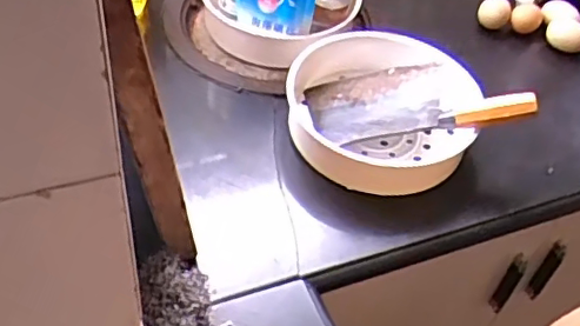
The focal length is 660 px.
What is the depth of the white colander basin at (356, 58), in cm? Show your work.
Edge pixels: (285, 95), (483, 95)
Physical size ≈ 22.8 cm
Apparent size = 483 - 285 = 198 px
Distance = focal length · physical size / apparent size = 660 · 22.8 / 198 = 76.0 cm
